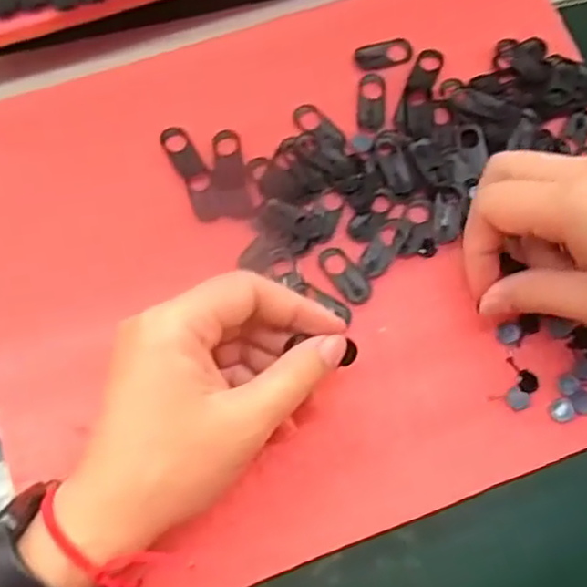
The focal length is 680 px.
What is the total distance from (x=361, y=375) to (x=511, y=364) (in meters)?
0.07

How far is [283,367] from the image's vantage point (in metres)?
0.27

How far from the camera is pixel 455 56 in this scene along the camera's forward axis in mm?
369

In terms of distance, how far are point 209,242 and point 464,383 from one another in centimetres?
13.9

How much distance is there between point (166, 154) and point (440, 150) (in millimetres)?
139

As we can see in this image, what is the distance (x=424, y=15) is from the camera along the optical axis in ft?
1.23

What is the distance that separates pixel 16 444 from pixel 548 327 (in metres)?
0.25

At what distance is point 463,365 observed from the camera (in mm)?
317

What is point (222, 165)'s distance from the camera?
348mm

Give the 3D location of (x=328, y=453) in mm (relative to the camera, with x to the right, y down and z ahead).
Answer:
(16, 72, 304)

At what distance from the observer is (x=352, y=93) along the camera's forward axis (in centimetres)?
36.2

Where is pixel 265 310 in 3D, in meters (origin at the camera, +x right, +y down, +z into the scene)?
(-0.011, 0.007, 0.276)

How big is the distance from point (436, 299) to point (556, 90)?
13.4 cm

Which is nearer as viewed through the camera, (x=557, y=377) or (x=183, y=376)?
(x=183, y=376)

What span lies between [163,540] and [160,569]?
0.01 metres

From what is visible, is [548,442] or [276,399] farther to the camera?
[548,442]

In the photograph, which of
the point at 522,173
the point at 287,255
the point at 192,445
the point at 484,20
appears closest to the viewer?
the point at 192,445

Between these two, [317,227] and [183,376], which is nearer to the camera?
[183,376]

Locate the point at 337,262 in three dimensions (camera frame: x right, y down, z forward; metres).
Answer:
(0.022, -0.015, 0.333)

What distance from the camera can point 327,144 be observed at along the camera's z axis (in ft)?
1.15

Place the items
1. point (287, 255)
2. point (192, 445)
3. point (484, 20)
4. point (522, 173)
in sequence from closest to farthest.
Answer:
1. point (192, 445)
2. point (522, 173)
3. point (287, 255)
4. point (484, 20)

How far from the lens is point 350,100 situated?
36.1cm

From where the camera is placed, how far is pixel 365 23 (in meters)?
0.38
